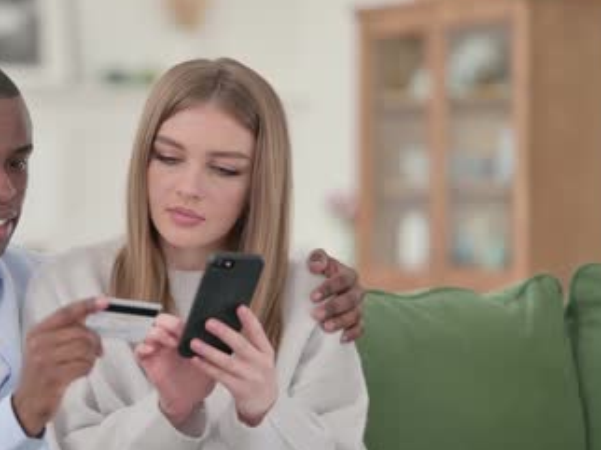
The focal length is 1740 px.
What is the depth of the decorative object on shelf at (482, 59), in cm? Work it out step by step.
Edges: (478, 29), (478, 92)
Actual size ≈ 21.8 cm
Apparent size = 92 − 29 = 63 px
Distance from the camera = focal length × actual size ÷ apparent size = 1740 × 21.8 ÷ 63 = 602.1 cm
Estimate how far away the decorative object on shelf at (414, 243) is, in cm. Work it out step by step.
Edges: (413, 209), (411, 271)
Actual size ≈ 23.1 cm
Apparent size = √((413 − 411)² + (271 − 209)²) = 62 px
Distance from the camera = focal length × actual size ÷ apparent size = 1740 × 23.1 ÷ 62 = 648.3 cm
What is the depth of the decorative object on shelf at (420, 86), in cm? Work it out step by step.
Edges: (419, 67), (419, 101)
Actual size ≈ 12.7 cm
Apparent size = 101 − 67 = 34 px
Distance from the camera = focal length × actual size ÷ apparent size = 1740 × 12.7 ÷ 34 = 649.9 cm
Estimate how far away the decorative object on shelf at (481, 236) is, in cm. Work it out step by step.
Edges: (482, 204), (482, 268)
Actual size ≈ 22.4 cm
Apparent size = 268 − 204 = 64 px
Distance from the camera = focal length × actual size ÷ apparent size = 1740 × 22.4 ÷ 64 = 609.0 cm
